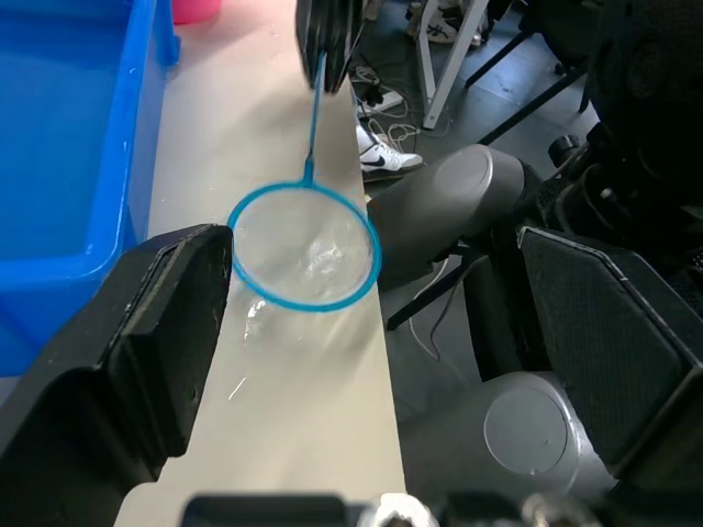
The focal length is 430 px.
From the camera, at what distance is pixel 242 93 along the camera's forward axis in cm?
35.4

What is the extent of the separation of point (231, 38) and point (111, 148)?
26.6 centimetres

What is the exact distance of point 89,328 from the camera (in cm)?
5.8

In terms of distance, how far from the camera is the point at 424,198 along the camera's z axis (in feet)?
1.62

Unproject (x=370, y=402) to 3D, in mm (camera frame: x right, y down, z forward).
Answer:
(11, 74, 223)

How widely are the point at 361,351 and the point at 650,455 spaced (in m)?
0.18

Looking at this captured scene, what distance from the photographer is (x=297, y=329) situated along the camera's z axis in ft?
0.79

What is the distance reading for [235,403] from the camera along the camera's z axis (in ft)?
0.69

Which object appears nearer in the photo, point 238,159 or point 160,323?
point 160,323

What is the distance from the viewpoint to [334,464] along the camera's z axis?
200 millimetres

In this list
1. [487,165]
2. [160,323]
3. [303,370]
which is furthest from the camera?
[487,165]

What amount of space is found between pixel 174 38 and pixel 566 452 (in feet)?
1.35

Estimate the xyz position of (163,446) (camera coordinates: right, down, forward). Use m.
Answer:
(-0.030, 0.030, 0.068)

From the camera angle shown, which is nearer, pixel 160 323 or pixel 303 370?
pixel 160 323

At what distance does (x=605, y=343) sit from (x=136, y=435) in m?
0.07

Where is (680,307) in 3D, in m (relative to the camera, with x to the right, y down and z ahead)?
(0.049, 0.007, 0.063)

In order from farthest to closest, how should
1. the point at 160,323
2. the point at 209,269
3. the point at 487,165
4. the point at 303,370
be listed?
the point at 487,165, the point at 303,370, the point at 209,269, the point at 160,323

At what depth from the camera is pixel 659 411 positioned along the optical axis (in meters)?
0.06

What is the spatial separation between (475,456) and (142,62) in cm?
34.1

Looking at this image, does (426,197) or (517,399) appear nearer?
(517,399)

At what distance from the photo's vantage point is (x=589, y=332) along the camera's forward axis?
0.241 ft

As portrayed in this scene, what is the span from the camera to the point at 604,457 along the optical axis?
0.07 m

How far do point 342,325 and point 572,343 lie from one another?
17.6 centimetres
